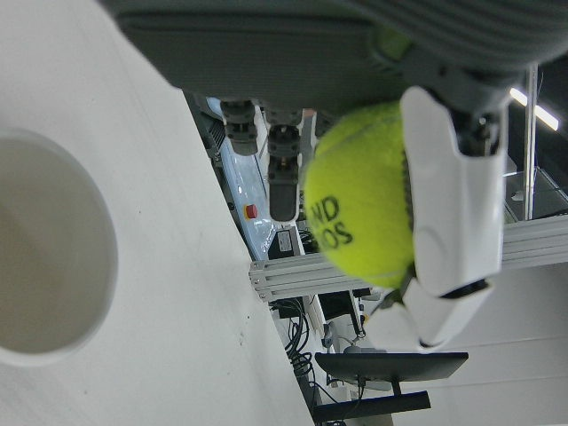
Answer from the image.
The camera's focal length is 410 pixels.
Query: Which is closer: the spot at <235, 273>, the spot at <99, 43>?
Result: The spot at <99, 43>
Query: Find a ball. Give the pixel, then the depth in mm. If it isn't there, say "missing".
Result: <359, 195>, 99 millimeters
Query: Straight-line distance, the spot at <162, 149> to the spot at <276, 153> in mm? No need to be exact.
Result: 266 millimeters
